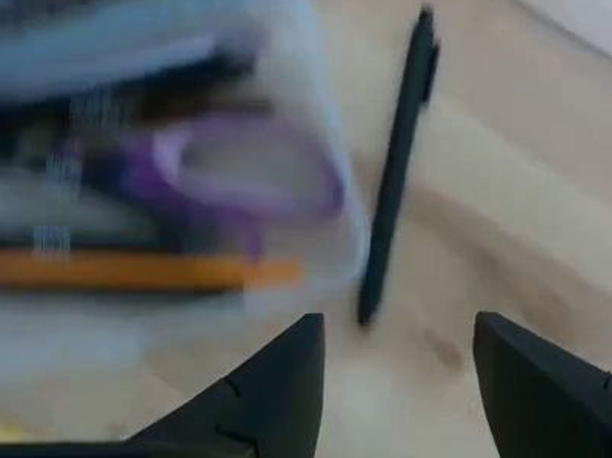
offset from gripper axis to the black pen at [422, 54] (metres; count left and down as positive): [-0.01, -0.06]
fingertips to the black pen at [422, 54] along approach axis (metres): 0.15
